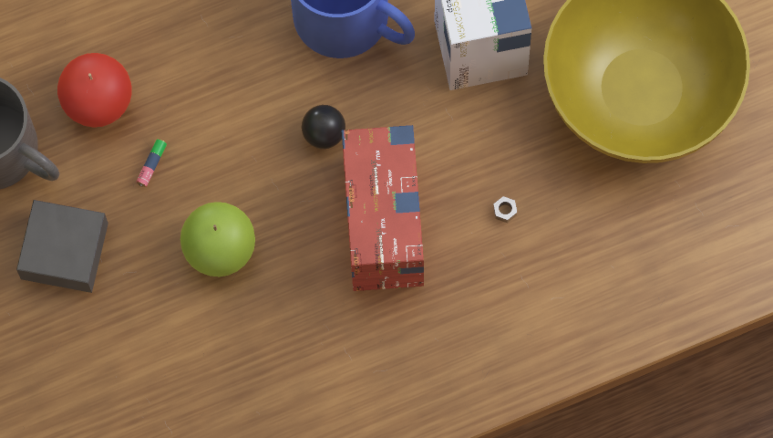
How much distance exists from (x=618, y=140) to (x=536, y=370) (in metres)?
0.223

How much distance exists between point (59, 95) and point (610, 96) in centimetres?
49.5

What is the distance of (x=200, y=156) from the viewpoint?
2.797 meters

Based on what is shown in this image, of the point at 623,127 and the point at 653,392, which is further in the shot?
the point at 653,392

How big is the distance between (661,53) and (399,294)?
12.89 inches

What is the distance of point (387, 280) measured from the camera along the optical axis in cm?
273.2

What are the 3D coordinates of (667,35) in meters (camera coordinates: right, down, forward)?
(0.255, -0.167, 2.815)

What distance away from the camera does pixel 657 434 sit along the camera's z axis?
136.77 inches

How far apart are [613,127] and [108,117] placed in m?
0.454

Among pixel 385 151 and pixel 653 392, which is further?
pixel 653 392

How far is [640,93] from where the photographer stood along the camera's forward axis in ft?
9.202

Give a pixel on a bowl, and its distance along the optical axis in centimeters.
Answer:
(646, 74), 281.0 centimeters

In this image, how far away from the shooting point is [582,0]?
9.116 feet

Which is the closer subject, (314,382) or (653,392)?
(314,382)

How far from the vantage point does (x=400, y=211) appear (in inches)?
106.00

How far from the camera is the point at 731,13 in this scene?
2755 millimetres

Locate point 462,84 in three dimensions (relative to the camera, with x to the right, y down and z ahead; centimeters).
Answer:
(6.9, -12.2, 280.2)

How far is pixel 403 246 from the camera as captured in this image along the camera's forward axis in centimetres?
268.3
